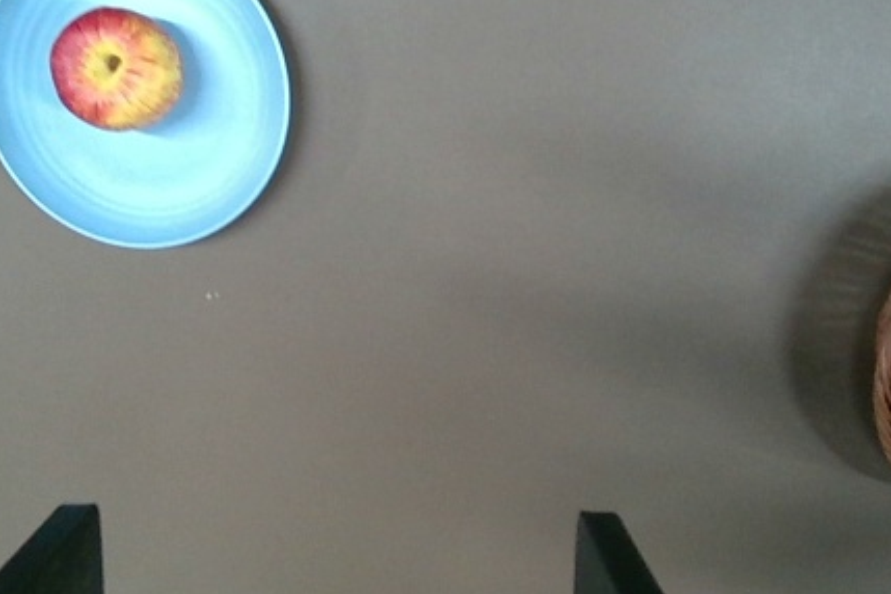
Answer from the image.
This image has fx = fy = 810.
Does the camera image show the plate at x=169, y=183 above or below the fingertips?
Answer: The plate at x=169, y=183 appears above the fingertips in the camera image.
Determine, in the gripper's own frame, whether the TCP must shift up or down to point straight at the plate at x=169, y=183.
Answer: Move up.
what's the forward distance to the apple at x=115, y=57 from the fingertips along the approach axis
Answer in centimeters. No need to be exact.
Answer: The apple at x=115, y=57: 31 centimeters.
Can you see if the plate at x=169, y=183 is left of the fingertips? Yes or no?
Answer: yes
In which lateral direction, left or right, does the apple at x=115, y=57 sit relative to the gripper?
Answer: Left, no doubt.
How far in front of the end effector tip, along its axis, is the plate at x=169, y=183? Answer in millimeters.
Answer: Roughly 375 millimeters ahead of the tips.
